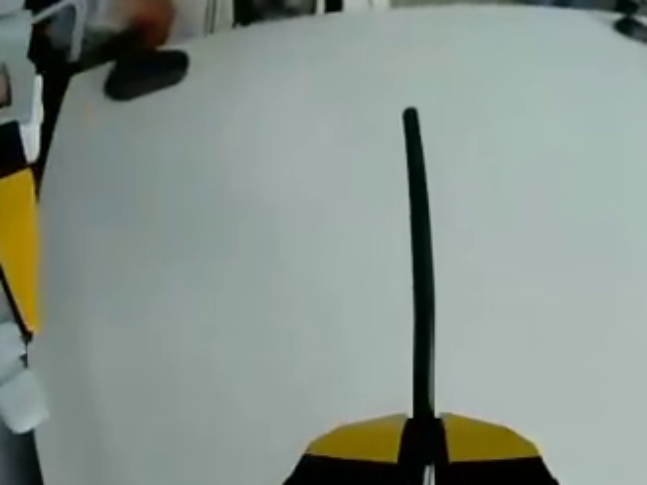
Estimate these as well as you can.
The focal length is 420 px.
Comparing the spot at (404,364) and the spot at (156,262), the smaller distance from the camera belongs to the spot at (404,364).
The actual distance between the spot at (317,110) and the spot at (179,26) is close to 148cm.
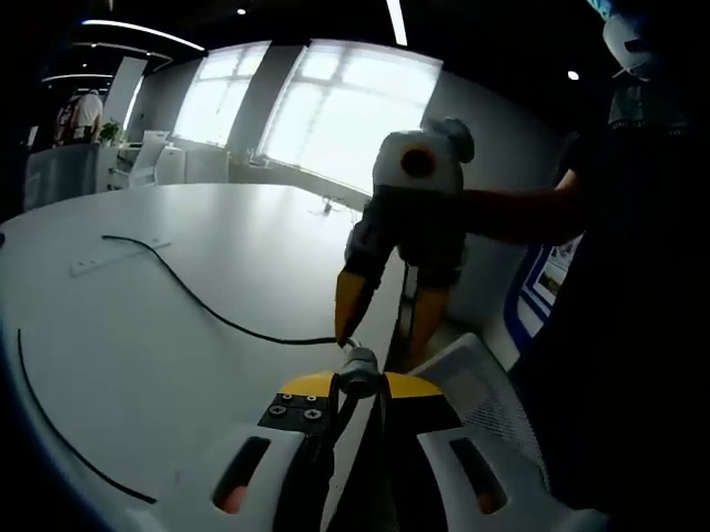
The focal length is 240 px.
Comparing the spot at (520,418) and the spot at (473,379), the smaller distance from the camera belongs to the spot at (520,418).
The actual distance between the spot at (520,418) and the spot at (363,152) is close to 260cm.
